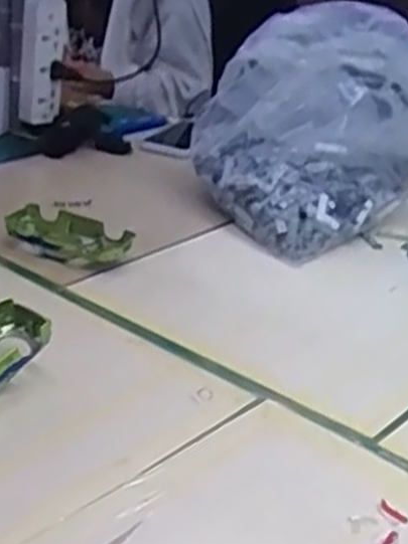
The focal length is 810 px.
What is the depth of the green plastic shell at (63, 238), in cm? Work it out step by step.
Opposite edges: (5, 217), (125, 255)
True size ≈ 13.0 cm
Size in the image = √((125 − 5)² + (255 − 217)²) = 126 px
Distance = focal length × true size ÷ size in the image = 810 × 13.0 ÷ 126 = 83.6 cm
